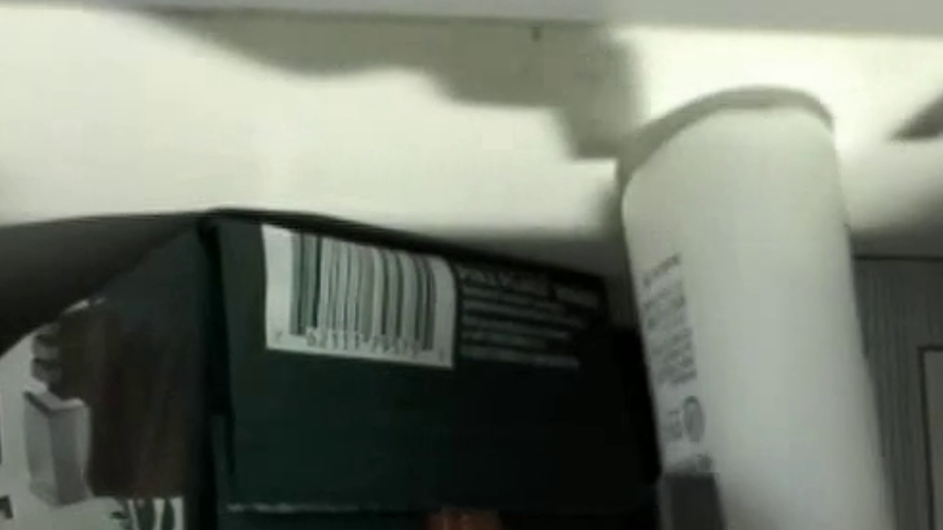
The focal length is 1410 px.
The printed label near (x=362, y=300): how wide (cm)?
1.8 centimeters
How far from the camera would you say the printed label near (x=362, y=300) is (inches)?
8.7 inches
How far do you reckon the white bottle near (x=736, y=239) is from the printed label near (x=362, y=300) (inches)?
2.9 inches
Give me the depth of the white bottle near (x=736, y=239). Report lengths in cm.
17.3 centimeters
